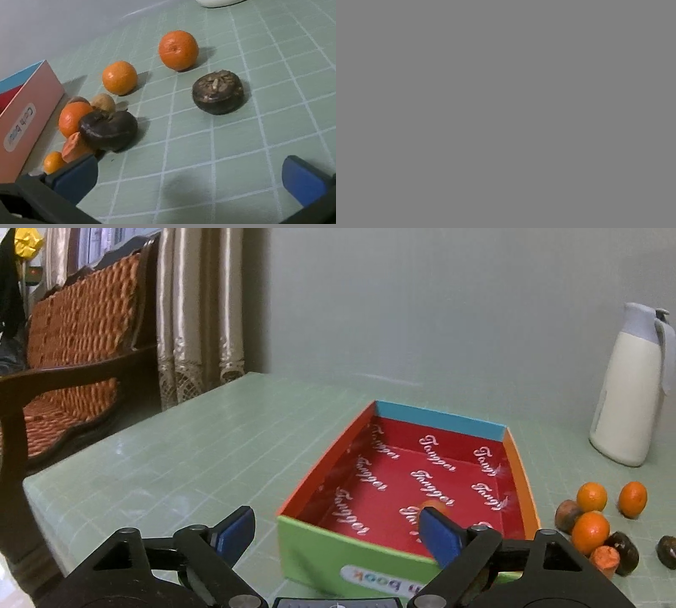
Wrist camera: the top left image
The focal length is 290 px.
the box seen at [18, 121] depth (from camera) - 28.2 cm
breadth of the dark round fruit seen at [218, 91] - 4.1 cm
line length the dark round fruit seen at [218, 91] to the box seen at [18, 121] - 23.0 cm
